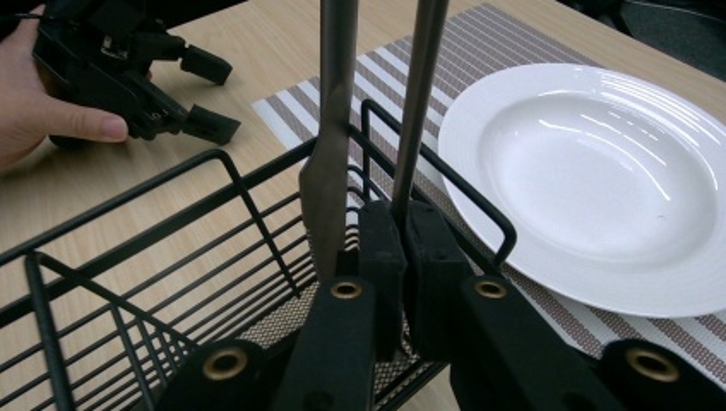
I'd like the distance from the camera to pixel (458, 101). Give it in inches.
The distance between the lens and pixel (458, 101) is 11.1 inches.
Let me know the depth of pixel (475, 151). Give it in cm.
The distance from the camera to pixel (475, 151) is 26.5 centimeters.
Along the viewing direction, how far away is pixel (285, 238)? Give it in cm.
In this image, the depth of pixel (285, 238) is roughly 25.8 centimeters.
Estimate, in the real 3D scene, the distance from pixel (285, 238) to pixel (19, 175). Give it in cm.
The real-world distance between pixel (285, 238) and pixel (19, 175) is approximately 22.7 centimeters.
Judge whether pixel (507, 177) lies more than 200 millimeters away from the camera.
Yes
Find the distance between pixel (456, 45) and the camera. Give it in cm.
The z-distance from the camera to pixel (456, 45) is 38.4 centimeters.
